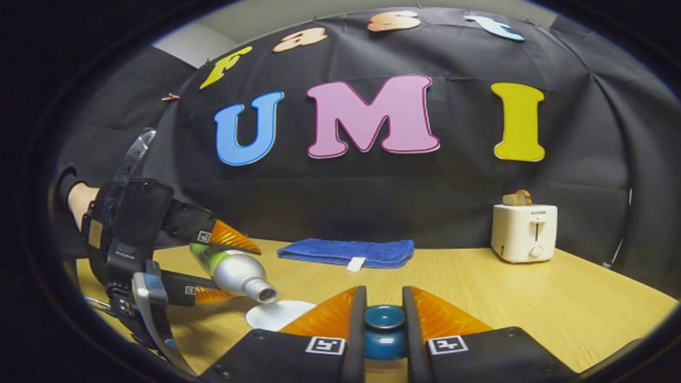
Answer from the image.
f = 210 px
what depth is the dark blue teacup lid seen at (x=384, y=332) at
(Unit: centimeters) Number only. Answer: 8.4
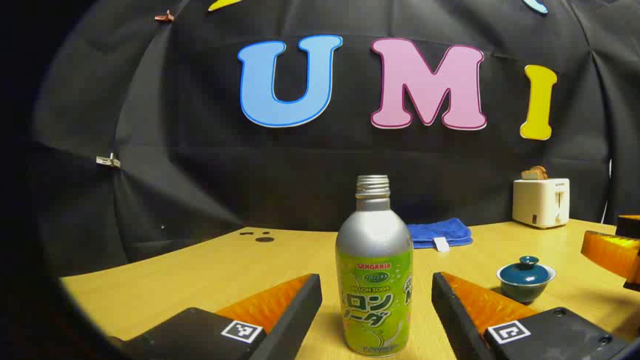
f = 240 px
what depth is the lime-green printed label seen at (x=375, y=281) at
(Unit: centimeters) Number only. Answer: 15.6
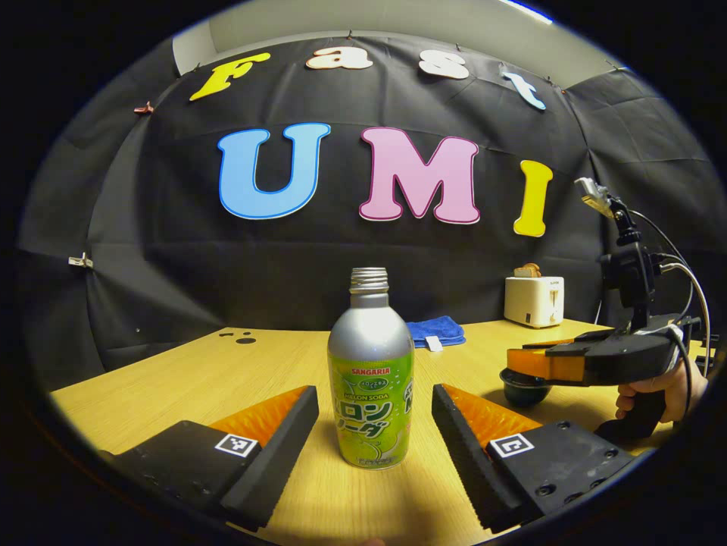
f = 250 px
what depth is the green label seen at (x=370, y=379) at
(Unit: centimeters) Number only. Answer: 14.6
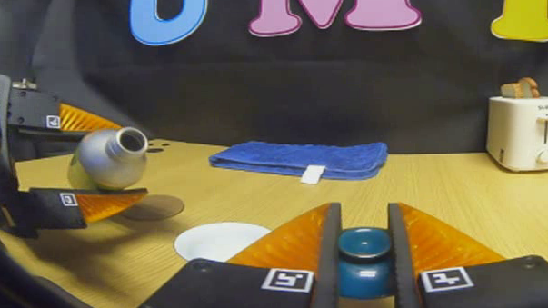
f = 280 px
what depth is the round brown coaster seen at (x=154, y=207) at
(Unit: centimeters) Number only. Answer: 35.8
